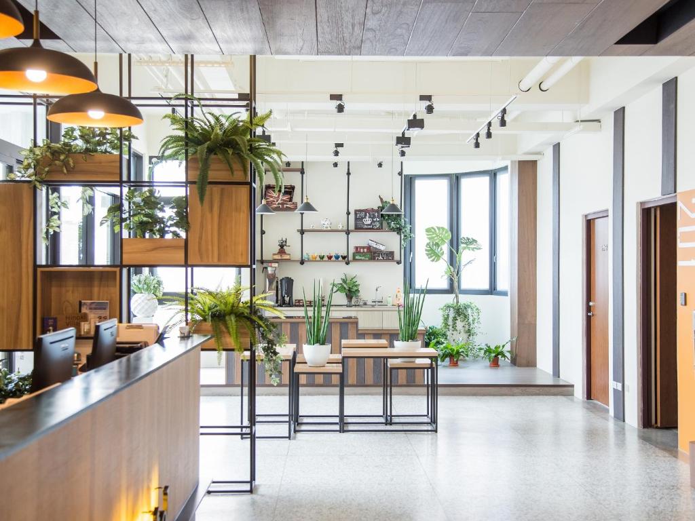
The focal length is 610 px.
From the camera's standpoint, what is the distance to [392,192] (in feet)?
32.8

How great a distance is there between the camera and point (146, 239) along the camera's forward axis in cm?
418

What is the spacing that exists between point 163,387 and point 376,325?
235 inches

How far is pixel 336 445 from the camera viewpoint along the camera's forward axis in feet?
18.5

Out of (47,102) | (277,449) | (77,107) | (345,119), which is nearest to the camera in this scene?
(77,107)

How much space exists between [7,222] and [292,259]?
5767 millimetres

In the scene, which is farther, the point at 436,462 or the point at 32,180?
the point at 436,462

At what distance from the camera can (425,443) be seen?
570 centimetres

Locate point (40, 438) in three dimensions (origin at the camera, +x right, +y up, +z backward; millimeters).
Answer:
(-804, -466, -1604)

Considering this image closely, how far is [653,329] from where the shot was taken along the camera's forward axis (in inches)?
240

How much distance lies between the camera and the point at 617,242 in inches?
258

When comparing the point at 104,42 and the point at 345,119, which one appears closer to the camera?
the point at 104,42

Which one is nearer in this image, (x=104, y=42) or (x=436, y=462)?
(x=104, y=42)

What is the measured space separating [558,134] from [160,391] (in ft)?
21.3

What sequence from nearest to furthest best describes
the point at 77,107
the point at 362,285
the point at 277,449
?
1. the point at 77,107
2. the point at 277,449
3. the point at 362,285

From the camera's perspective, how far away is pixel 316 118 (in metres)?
7.92

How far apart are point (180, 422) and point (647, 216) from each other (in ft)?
16.4

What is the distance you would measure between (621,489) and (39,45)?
456cm

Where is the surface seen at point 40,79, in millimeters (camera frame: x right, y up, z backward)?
(-1318, 779, -2629)

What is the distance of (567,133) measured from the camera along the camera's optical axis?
736 centimetres

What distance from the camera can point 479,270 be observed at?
35.0ft

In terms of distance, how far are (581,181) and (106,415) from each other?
682 cm

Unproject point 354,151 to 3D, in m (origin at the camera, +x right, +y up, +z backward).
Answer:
(0.11, 1.66, -9.31)
